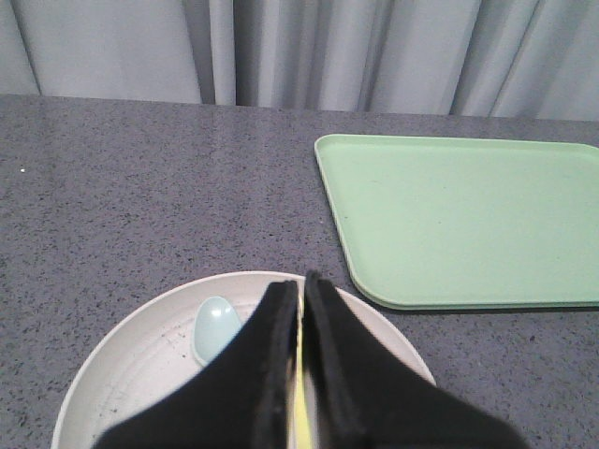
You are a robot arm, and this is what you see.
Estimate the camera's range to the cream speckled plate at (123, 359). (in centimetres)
26.9 centimetres
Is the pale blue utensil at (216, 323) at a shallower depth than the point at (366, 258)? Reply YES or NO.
YES
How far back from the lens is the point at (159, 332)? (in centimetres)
29.1 centimetres
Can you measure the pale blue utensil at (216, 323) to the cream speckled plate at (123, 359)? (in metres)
0.058 metres
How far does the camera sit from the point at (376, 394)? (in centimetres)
6.7 centimetres
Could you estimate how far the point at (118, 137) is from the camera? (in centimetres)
50.8 centimetres
